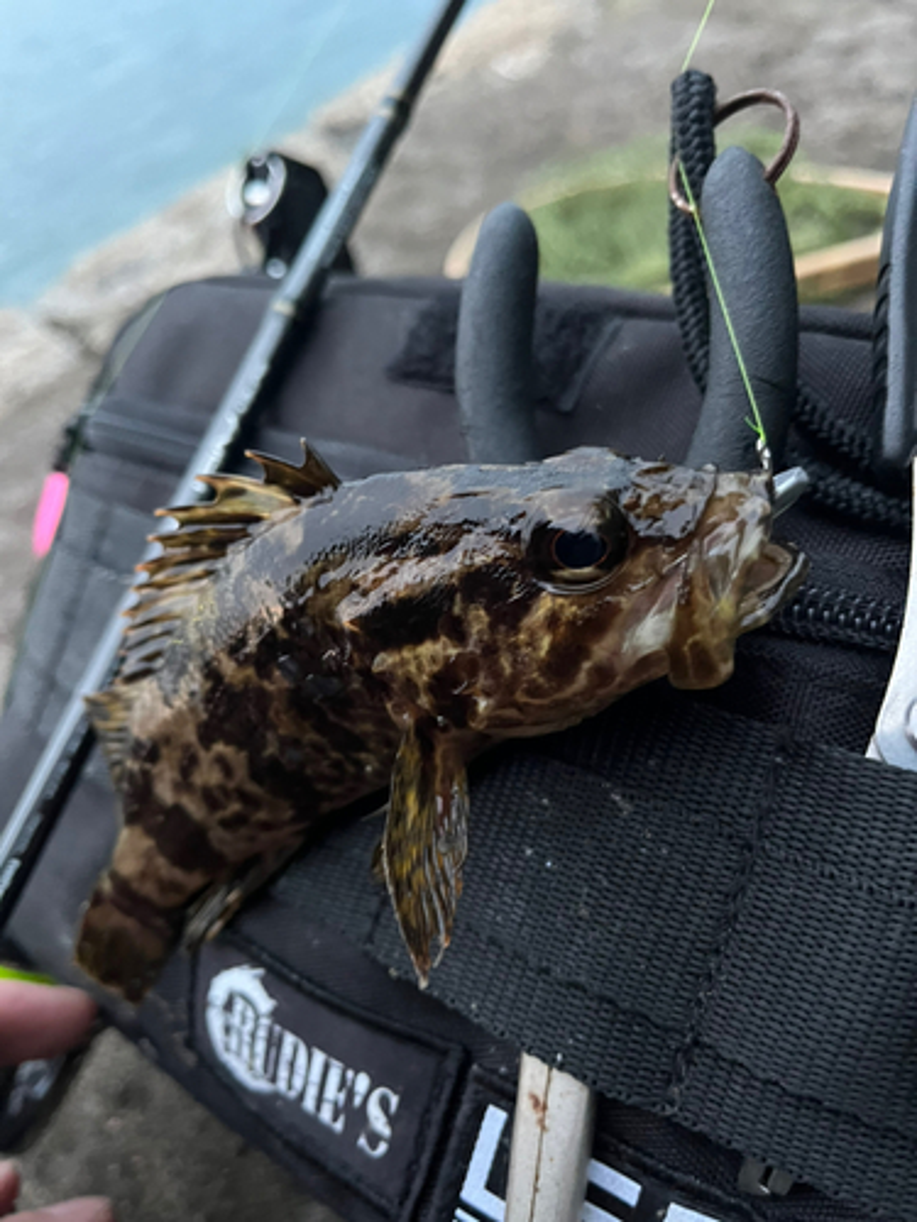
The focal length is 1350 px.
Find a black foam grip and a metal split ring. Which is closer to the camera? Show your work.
Black foam grip: pixel (749, 311), depth ≈ 24.4 cm
Metal split ring: pixel (727, 116), depth ≈ 27.1 cm
Depths: 24.4 < 27.1
Closer: black foam grip
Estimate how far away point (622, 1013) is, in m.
0.239
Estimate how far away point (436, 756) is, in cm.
25.1
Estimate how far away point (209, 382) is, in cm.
38.6
